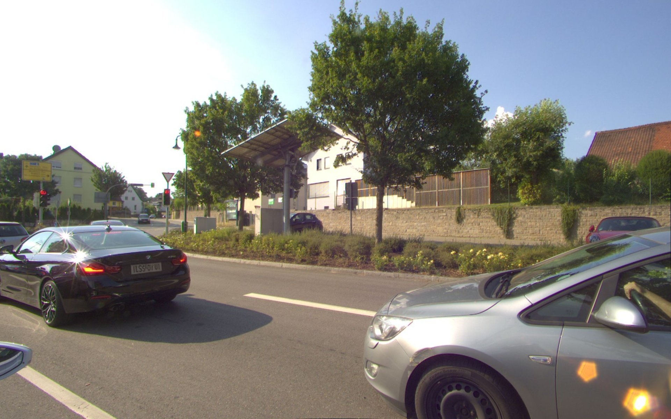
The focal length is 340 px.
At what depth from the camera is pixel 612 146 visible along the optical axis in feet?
113

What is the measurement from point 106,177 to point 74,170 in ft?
37.1

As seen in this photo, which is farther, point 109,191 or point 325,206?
point 109,191

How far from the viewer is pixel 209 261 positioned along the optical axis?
12231 mm

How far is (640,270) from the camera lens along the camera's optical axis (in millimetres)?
1788

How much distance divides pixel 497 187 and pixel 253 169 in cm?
1797

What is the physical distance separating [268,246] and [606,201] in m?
18.1

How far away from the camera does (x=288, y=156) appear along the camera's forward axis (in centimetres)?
1518

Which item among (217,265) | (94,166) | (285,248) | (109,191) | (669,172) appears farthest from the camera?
(94,166)

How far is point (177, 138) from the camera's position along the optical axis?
22645 millimetres

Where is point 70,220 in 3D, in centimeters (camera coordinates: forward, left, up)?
(4392, 3393, -61)

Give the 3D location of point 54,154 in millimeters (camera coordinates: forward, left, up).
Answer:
(58077, 47629, 10052)

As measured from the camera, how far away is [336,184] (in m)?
40.3

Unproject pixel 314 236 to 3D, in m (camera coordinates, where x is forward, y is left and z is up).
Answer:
(12.22, 0.76, -0.72)

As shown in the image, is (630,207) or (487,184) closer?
(630,207)

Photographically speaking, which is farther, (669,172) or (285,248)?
(669,172)

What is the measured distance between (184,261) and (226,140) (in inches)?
542

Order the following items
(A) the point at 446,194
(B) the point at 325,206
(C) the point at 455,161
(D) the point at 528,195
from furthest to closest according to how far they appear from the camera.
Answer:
(B) the point at 325,206, (A) the point at 446,194, (D) the point at 528,195, (C) the point at 455,161

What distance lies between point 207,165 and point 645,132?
40870 millimetres

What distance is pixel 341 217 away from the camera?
3233 cm

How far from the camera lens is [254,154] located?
15.4 meters

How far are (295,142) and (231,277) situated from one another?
808 cm

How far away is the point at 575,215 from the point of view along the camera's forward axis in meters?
18.4
